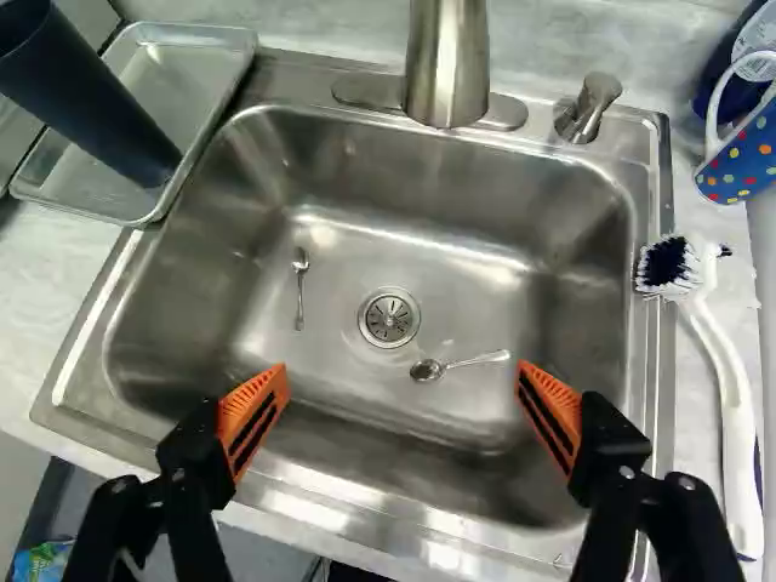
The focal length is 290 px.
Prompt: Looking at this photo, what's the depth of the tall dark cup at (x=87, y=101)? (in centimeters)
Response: Approximately 25.4 centimeters.

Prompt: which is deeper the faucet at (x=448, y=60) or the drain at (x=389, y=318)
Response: The drain.

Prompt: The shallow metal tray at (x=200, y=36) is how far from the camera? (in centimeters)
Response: Approximately 42.0 centimeters.

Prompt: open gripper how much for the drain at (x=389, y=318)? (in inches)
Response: Approximately 4.6 inches.

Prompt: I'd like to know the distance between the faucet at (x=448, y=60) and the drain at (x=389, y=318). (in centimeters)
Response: Approximately 42.4 centimeters.

